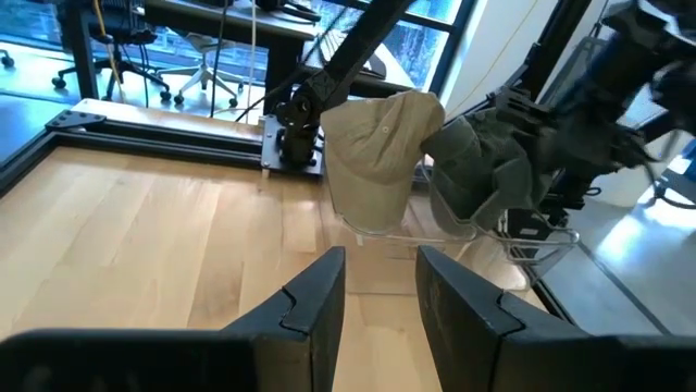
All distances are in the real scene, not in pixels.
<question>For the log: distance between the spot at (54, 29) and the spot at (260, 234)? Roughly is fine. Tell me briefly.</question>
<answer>About 344 cm apart.</answer>
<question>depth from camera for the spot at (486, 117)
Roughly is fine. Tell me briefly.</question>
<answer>Around 57 cm.</answer>
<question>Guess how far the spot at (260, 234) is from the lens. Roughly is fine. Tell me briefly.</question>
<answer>Looks like 49 cm.</answer>
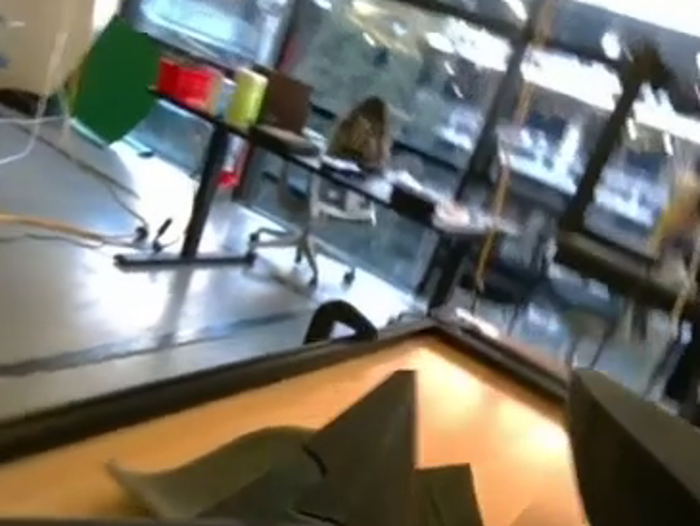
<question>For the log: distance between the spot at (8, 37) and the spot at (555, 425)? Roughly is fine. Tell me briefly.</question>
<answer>About 489 cm apart.</answer>
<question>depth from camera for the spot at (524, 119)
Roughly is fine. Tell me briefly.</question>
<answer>Around 351 cm.</answer>
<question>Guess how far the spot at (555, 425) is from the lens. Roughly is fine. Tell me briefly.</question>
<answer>Looks like 69 cm.</answer>
